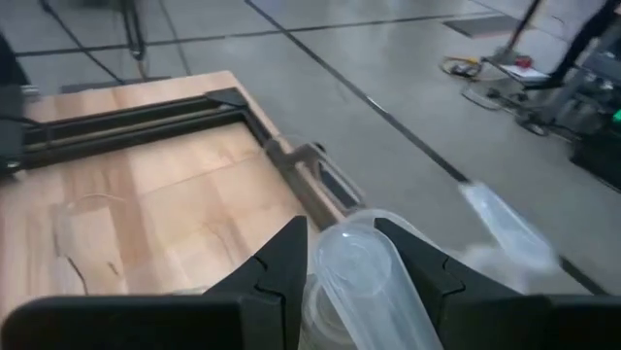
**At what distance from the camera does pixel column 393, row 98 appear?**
2.549m

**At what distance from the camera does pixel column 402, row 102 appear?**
2.525m

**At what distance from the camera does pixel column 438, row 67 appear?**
3.117m

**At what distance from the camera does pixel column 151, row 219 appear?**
0.397m

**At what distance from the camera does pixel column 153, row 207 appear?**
0.409m

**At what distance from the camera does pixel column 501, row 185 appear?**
1.934m

